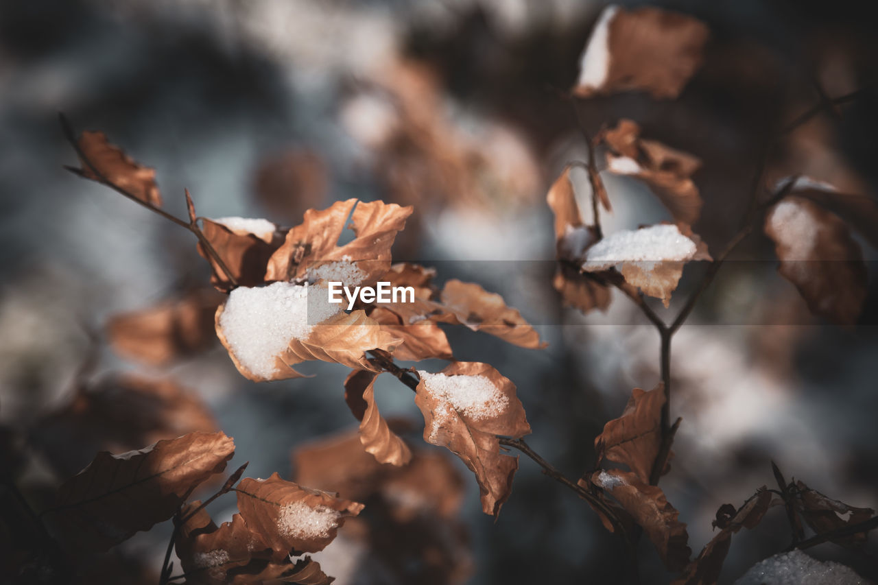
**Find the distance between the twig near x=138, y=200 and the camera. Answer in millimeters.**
186 mm.

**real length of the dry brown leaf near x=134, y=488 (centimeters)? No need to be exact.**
6 cm.

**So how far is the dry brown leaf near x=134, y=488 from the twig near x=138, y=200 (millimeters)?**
94 mm.

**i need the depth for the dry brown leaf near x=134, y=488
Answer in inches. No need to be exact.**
7 in.

